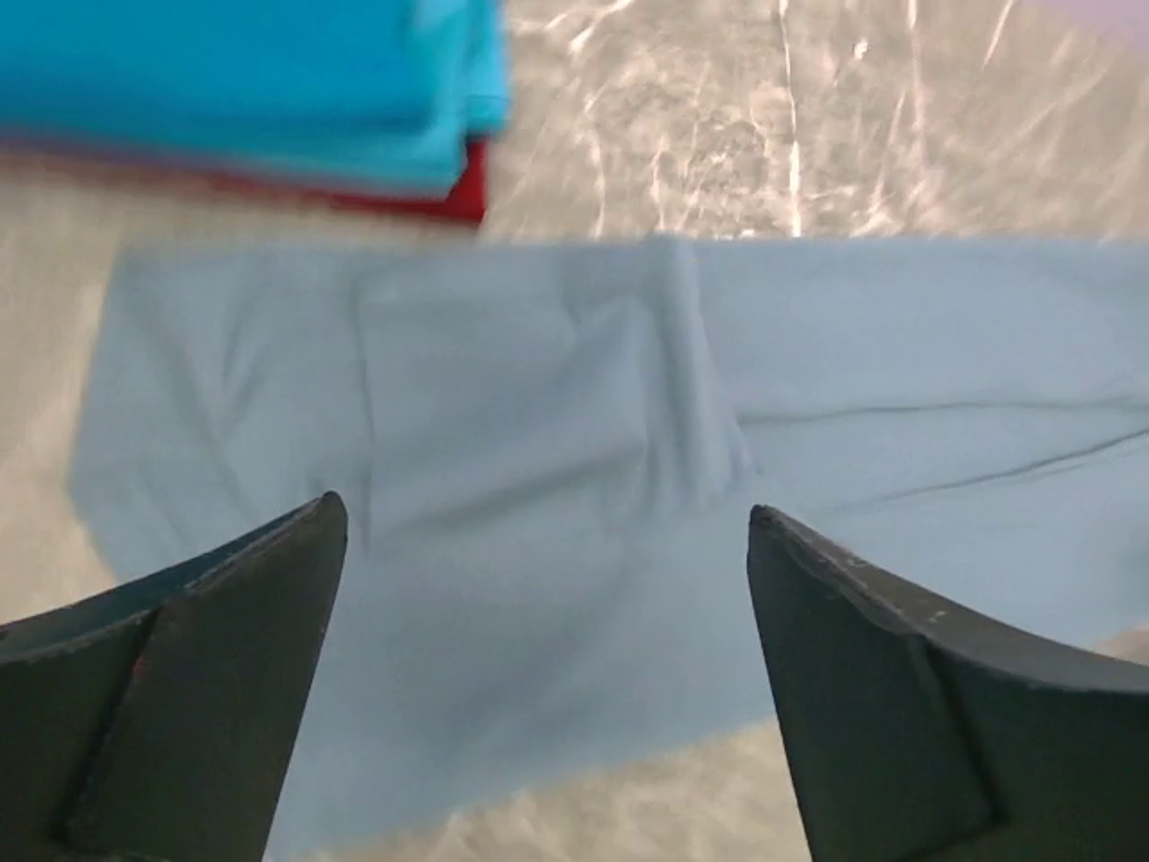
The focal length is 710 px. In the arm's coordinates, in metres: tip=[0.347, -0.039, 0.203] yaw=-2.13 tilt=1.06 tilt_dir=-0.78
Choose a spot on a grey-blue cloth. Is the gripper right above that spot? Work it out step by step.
Grey-blue cloth: at (548, 430)
Where the gripper would land: (413, 523)
Gap right in the image ≈ 0.064 m
Gap up in the image ≈ 0.047 m
Image right, in the arm's axes = (cos(yaw), sin(yaw)) = (cos(-2.13), sin(-2.13)) = (-0.531, -0.848)
Image up, in the arm's axes = (-sin(yaw), cos(yaw)) = (0.848, -0.531)
Move = gap right * image right + gap up * image up = 0.064 * (-0.531, -0.848) + 0.047 * (0.848, -0.531) = (0.006, -0.079) m
New position = tip + move = (0.347, -0.039) + (0.006, -0.079) = (0.353, -0.118) m
Length of the move = sqrt(0.006^2 + (-0.079)^2) = 0.079 m
Lined up (within 0.02 m)? 0.079 >= 0.02, so no
